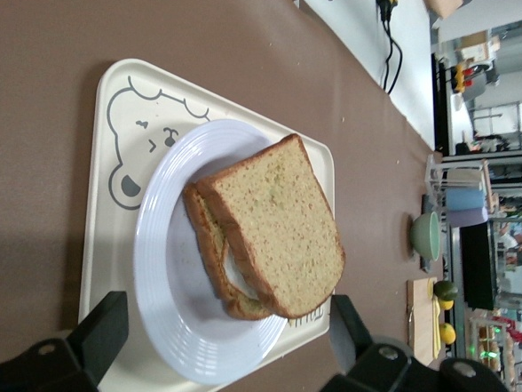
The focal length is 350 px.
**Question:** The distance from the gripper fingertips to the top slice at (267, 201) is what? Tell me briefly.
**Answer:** 5.2 inches away.

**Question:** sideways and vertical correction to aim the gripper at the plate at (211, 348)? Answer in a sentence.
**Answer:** I'd say 0.9 inches to the left and 3.3 inches down.

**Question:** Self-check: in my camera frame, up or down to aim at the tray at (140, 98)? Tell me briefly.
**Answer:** Up, in its own frame.

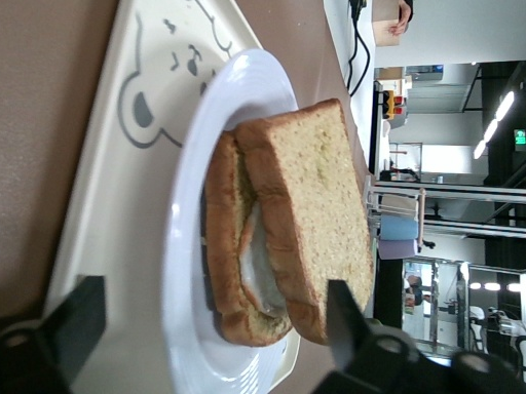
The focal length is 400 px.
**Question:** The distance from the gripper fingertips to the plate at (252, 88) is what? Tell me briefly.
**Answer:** 4.3 inches away.

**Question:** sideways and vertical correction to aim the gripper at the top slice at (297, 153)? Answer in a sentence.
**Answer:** I'd say 1.6 inches to the right and 2.3 inches up.

